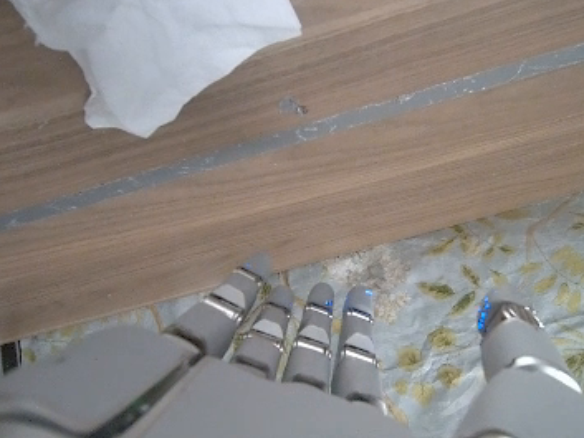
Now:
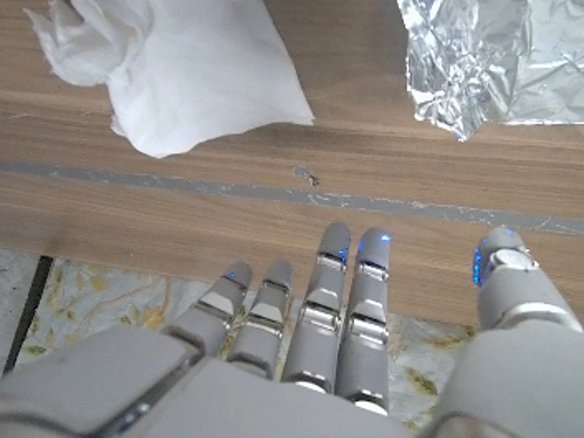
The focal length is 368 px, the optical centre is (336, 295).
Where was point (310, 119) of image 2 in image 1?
[298, 29]
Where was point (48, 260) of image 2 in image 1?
[11, 346]
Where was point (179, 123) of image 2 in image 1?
[163, 84]
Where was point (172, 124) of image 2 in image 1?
[156, 88]
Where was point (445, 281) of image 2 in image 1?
[433, 180]
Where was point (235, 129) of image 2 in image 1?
[220, 73]
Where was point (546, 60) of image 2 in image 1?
out of view
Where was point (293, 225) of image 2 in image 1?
[282, 178]
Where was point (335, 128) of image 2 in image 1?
[319, 33]
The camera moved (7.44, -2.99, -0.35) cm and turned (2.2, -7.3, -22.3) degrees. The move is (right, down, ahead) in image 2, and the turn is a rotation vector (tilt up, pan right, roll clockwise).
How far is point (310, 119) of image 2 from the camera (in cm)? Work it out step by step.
Match in image 1: (298, 29)
Lens distortion: small, but non-square pixels can throw off triangulation
Estimated depth ≈ 21.9 cm
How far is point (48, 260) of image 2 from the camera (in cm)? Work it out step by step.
Match in image 1: (11, 346)
Lens distortion: small
Corrected for the turn = (11, 346) rotated by (-2.2, 7.3, 22.3) degrees = (88, 248)
Parallax in x = 88 - 48 = 40 px
Pixels from centre = 88 - 336 = -248 px
Depth = (focal length × move right - pixels from centre × move ahead) / parallax = (368 × 7.44 - (-248) × (-0.35)) / 40 = (2737.92 - 86.8) / 40 = 2651.12 / 40 = 66.3 cm
